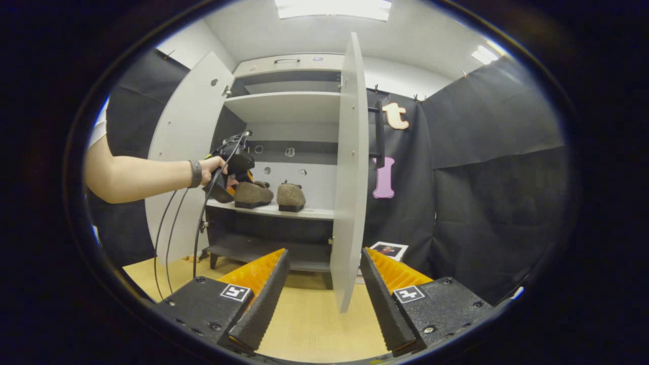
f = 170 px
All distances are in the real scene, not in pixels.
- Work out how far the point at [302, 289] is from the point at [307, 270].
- Approx. 13.3 centimeters
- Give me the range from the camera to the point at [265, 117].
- Approx. 66.8 centimeters
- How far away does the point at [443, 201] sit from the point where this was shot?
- Approx. 89.5 centimeters
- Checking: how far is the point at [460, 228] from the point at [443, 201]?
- Approx. 25.7 centimeters
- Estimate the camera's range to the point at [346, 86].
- Approx. 35.8 centimeters
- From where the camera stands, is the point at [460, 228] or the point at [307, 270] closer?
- The point at [307, 270]
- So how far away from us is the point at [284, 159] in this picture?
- Approx. 74.1 centimeters
